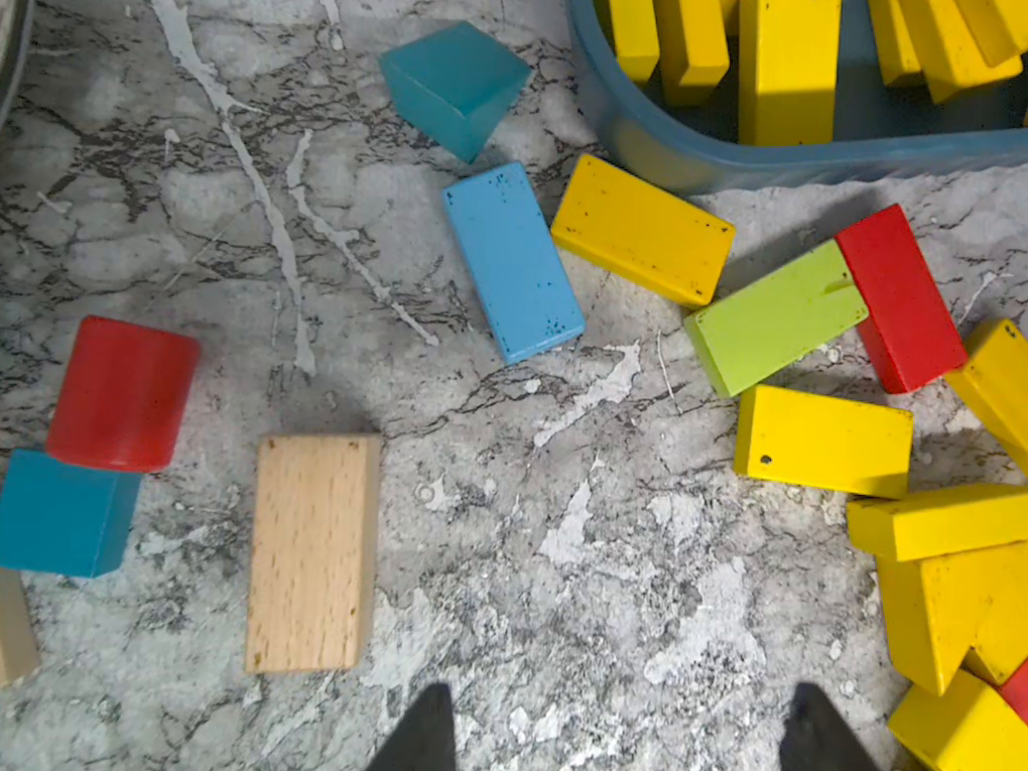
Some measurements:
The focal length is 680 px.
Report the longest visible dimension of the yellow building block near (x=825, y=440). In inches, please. 2.4 inches.
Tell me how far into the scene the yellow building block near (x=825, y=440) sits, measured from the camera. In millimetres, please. 229 millimetres.
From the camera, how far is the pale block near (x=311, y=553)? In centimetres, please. 18.3 centimetres.
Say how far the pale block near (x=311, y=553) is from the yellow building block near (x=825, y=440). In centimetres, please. 16.2 centimetres.
